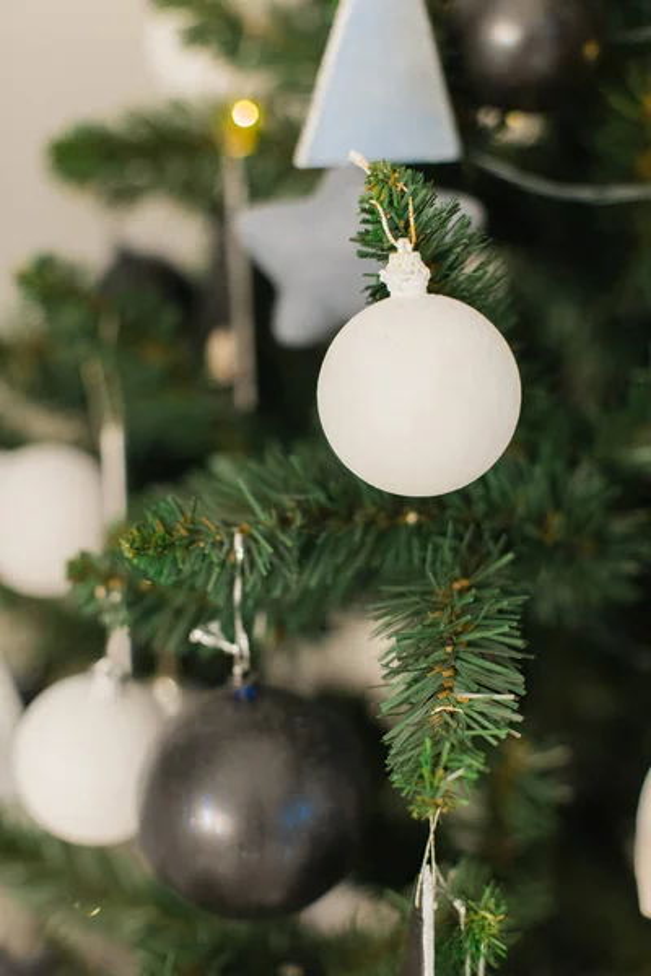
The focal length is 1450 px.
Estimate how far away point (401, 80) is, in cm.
47.9
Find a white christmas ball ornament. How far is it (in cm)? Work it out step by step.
Pixel: (419, 387)
Endpoints: (402, 241), (428, 495)
Span in the image = √((428 - 402)² + (495 - 241)²) = 255 px
Real span ≈ 7.1 cm
Distance from the camera = focal length × real span / span in the image = 1450 × 7.1 / 255 = 40.4 cm
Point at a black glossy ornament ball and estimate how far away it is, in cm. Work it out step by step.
Pixel: (253, 804)
Endpoints: (196, 903), (311, 703)
Span in the image = √((311 - 196)² + (903 - 703)²) = 231 px
Real span ≈ 7.3 cm
Distance from the camera = focal length × real span / span in the image = 1450 × 7.3 / 231 = 45.8 cm
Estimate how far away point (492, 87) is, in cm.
50.2
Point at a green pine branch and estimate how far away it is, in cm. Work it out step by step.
Pixel: (451, 671)
Endpoints: (428, 817), (471, 534)
Span in the image = √((471 - 428)² + (817 - 534)²) = 286 px
Real span ≈ 8.1 cm
Distance from the camera = focal length × real span / span in the image = 1450 × 8.1 / 286 = 41.1 cm
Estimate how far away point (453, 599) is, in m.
0.425
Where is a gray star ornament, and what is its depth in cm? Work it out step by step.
Pixel: (318, 254)
Endpoints: (272, 319), (451, 192)
Span in the image = √((451 - 272)² + (319 - 192)²) = 219 px
Real span ≈ 8.2 cm
Distance from the camera = focal length × real span / span in the image = 1450 × 8.2 / 219 = 54.3 cm
